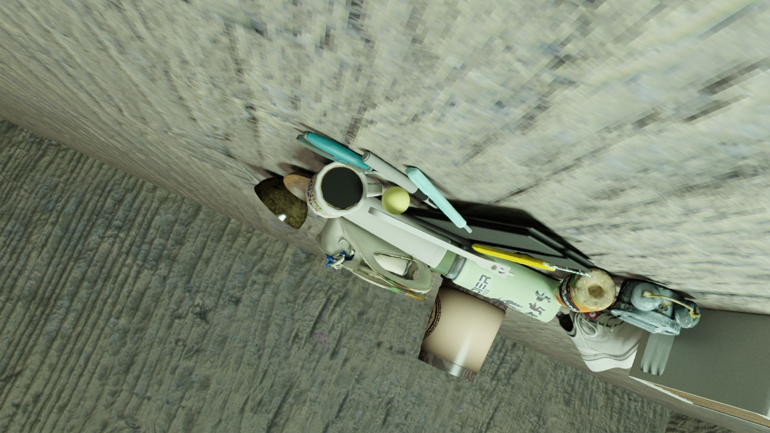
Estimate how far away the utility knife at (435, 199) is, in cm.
68.5
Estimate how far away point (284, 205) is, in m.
1.07
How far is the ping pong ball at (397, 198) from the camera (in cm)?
78.4
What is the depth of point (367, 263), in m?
0.90
